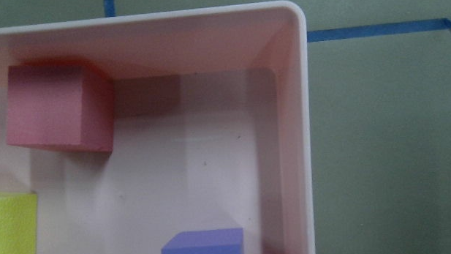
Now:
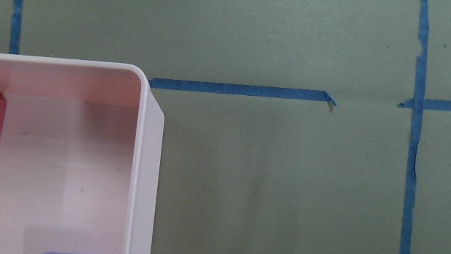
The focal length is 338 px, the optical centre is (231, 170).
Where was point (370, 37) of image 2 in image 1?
out of view
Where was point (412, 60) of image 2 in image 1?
out of view
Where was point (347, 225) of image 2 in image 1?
out of view
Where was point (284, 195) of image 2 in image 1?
[417, 134]
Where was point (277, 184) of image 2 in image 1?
[408, 125]
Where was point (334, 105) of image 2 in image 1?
out of view
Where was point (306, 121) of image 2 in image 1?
[429, 53]
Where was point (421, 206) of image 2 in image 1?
out of view
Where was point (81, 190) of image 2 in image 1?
[204, 164]
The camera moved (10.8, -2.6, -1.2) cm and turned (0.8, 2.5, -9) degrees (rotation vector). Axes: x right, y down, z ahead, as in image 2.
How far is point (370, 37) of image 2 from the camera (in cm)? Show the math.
Same point in image 1: out of view, so can't triangulate
Depth by eye ≈ 32.8 cm
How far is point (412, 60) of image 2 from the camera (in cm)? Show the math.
Same point in image 1: out of view, so can't triangulate
Depth by eye ≈ 32.8 cm
